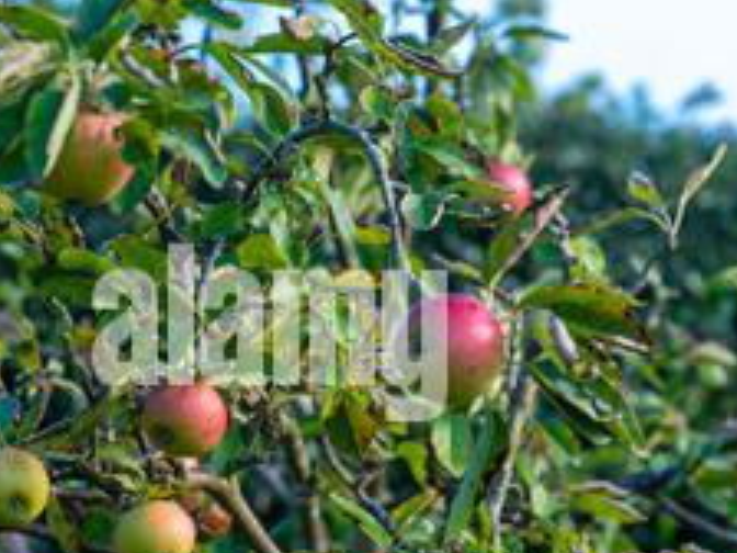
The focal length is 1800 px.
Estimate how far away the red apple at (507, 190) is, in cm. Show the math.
Edge pixels: (494, 160), (524, 212)
Actual size ≈ 7.4 cm
Size in the image = √((524 - 494)² + (212 - 160)²) = 60 px
Distance from the camera = focal length · actual size / size in the image = 1800 · 7.4 / 60 = 222.0 cm
